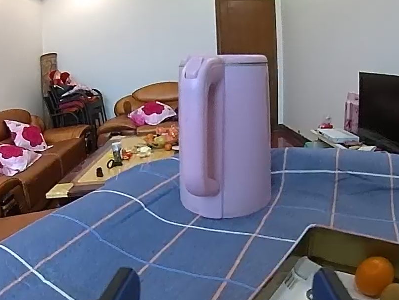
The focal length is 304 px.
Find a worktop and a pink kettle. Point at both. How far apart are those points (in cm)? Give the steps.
Worktop: at (144, 252), depth ≈ 33.0 cm
Pink kettle: at (226, 135), depth ≈ 36.8 cm
Offset in the image plane ≈ 16.5 cm
Depth offset = 36.8 − 33.0 = 3.8 cm
Distance = √(offset in the image plane² + depth offset²) = √(16.5² + 3.8²) = 16.9 cm
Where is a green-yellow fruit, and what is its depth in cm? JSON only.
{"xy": [394, 297], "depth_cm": 21.4}
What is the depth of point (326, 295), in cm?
9.8
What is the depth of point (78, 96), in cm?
340.5
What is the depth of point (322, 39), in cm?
277.9
